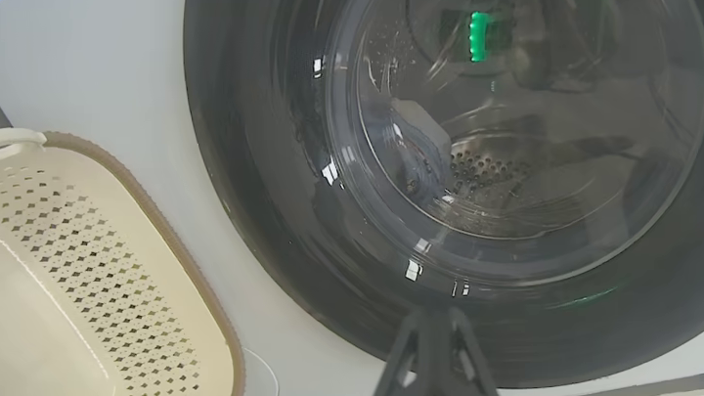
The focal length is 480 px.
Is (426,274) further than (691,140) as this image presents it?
Yes

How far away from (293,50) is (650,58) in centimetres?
26.5

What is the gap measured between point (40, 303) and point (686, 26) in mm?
613

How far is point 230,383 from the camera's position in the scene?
1.614 ft

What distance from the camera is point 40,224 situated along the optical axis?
0.498 meters

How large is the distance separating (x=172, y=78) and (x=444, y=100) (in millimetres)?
228

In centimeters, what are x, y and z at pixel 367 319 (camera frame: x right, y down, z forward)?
(1.5, 11.1, 43.1)

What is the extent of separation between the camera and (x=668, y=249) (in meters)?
0.346

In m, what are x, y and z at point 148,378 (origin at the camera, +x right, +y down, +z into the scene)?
(-0.213, 0.193, 0.531)

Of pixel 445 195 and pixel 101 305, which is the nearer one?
pixel 445 195

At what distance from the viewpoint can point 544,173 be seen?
389mm

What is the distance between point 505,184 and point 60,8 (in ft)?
1.299

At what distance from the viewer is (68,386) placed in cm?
50.1

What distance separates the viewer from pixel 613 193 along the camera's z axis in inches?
14.42

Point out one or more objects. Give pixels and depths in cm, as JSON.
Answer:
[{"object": "perforated steel drum", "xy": [497, 173], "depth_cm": 40.5}]

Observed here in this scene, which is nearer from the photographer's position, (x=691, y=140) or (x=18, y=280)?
(x=691, y=140)

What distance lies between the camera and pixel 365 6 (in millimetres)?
395

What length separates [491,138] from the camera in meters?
0.398
